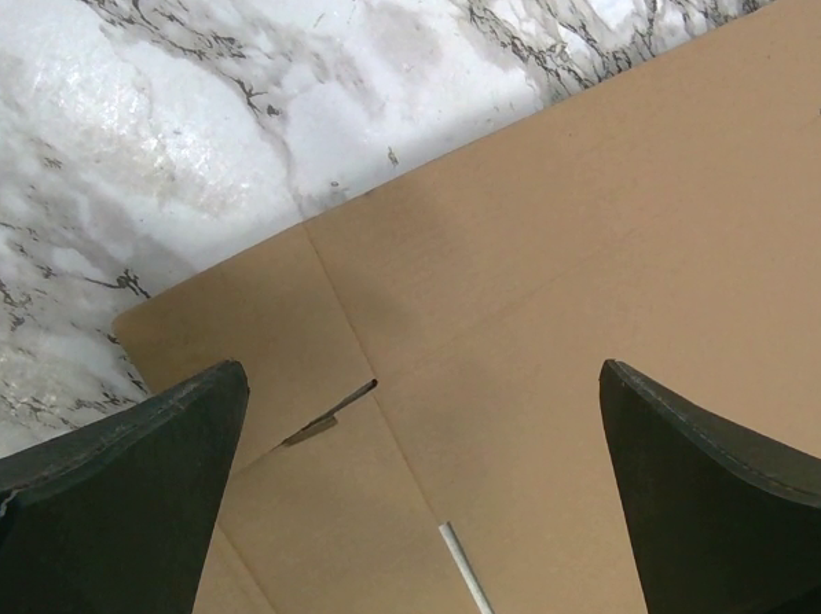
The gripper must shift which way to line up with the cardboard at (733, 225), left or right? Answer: right
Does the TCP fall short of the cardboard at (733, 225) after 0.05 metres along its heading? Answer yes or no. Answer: yes
